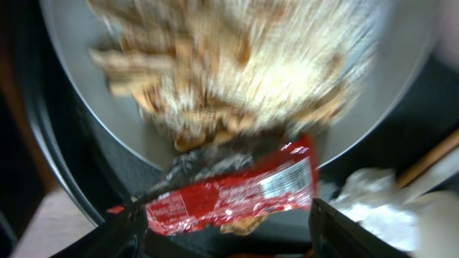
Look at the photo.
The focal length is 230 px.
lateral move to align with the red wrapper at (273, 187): Right: 0.026 meters.
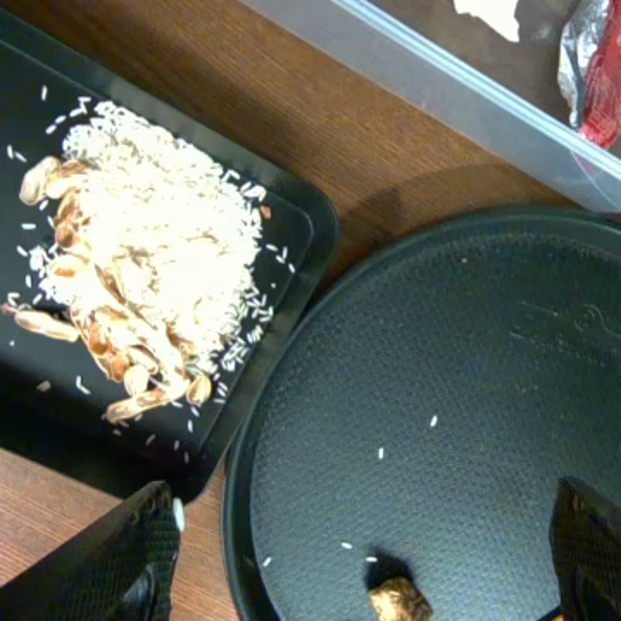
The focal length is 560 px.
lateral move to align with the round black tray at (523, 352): Right: 0.098 meters.
